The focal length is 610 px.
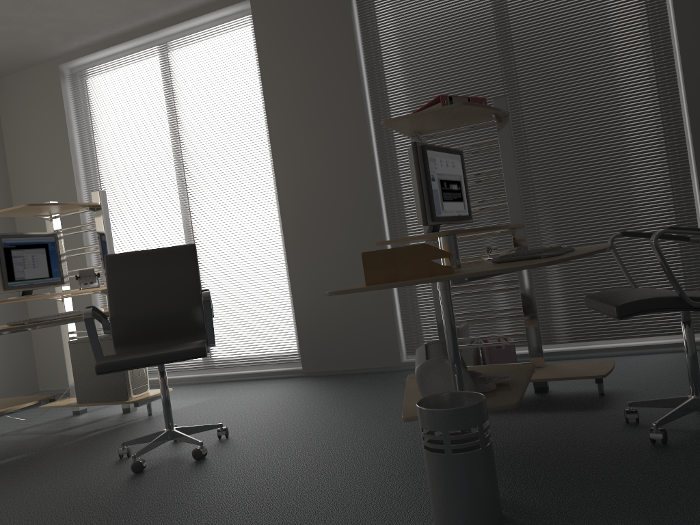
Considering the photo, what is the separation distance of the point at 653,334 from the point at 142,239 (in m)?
4.03

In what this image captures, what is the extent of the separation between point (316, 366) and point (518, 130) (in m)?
2.24

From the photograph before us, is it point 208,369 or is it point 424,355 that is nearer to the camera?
point 424,355

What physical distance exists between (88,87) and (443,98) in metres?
3.83

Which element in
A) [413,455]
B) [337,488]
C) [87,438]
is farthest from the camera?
[87,438]

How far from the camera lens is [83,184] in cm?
550

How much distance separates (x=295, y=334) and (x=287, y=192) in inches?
43.5

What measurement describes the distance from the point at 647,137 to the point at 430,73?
1474 millimetres

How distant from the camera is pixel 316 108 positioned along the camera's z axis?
450 centimetres

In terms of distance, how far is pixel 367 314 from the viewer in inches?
175

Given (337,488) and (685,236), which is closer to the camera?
(337,488)

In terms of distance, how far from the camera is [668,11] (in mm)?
3731

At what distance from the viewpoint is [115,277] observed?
3235 millimetres

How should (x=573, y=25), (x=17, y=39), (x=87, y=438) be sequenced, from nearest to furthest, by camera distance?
(x=87, y=438) < (x=573, y=25) < (x=17, y=39)

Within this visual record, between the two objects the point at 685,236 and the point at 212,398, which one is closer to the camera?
the point at 685,236

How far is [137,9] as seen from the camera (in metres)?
4.69

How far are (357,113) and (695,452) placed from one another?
121 inches

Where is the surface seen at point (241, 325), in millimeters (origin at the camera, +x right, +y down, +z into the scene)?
(-905, 528, 5061)

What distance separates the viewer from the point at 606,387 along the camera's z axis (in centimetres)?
311

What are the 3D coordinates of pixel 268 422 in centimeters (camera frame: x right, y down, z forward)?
(-45, 89, 337)

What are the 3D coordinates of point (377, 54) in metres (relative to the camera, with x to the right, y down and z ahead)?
(0.19, -1.50, 4.37)

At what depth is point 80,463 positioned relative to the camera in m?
3.09

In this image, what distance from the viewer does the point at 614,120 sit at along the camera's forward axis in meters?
3.82
